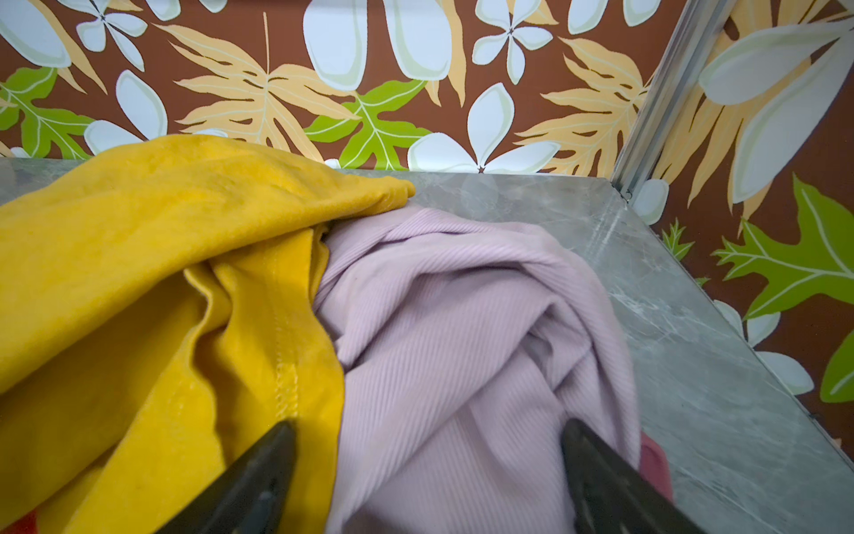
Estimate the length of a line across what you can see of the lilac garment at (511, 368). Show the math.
True span ≈ 9.3 cm
Edge pixels: (345, 372), (631, 366)
Span in pixels = sqrt((631 - 345)^2 + (372 - 366)^2) = 286 px
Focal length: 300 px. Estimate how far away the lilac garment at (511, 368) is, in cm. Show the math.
Distance = focal length * true span / span in pixels = 300 * 9.3 / 286 = 9.8 cm
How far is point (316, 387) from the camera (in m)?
0.093
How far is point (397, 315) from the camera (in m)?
0.104
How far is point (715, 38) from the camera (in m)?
0.341
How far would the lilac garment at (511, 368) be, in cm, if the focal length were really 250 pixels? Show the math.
Distance = focal length * true span / span in pixels = 250 * 9.3 / 286 = 8.1 cm
